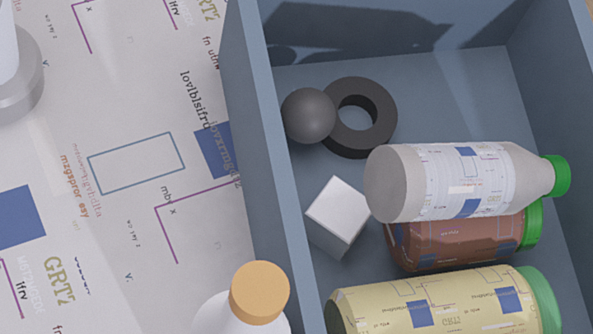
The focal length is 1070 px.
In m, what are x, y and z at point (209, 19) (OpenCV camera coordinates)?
(-0.071, -0.121, 0.879)

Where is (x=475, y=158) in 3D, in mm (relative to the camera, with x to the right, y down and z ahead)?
(118, -5, 699)

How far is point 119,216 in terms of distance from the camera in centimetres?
79.6

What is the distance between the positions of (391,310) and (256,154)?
0.143 m

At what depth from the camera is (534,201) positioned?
768mm

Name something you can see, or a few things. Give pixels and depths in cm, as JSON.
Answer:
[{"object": "cube", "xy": [336, 218], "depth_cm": 77.6}, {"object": "ball", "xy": [308, 115], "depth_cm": 79.0}, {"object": "bottle", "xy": [240, 333], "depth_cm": 57.2}, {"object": "jar", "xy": [443, 326], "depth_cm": 70.6}]

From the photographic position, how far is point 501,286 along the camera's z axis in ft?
2.389

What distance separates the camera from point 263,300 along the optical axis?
54.3 centimetres

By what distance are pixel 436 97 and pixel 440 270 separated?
5.91 inches

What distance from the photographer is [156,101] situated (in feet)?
2.756

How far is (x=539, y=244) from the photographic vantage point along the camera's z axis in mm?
837

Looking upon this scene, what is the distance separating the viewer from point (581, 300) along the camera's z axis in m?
0.822

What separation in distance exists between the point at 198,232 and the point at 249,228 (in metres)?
0.039

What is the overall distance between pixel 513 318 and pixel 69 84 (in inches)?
15.02

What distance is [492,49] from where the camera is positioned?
0.906 m
